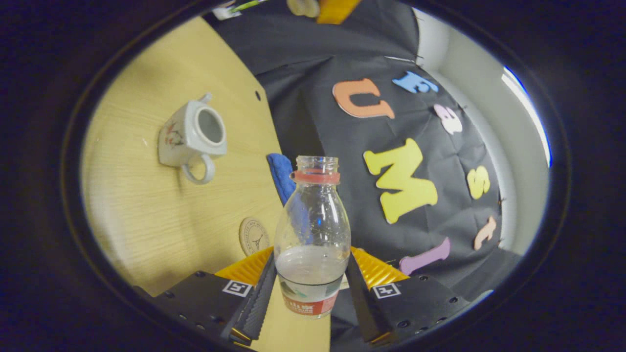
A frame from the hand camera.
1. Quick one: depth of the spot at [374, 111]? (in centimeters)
72.0 centimeters
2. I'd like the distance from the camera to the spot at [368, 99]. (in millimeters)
735 millimeters
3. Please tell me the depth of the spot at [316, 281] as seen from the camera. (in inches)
3.8 inches
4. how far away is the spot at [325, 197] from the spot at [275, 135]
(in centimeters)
68.5 centimeters
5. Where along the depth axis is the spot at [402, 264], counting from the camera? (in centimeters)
52.4 centimeters
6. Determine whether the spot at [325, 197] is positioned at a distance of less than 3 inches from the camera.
Nope
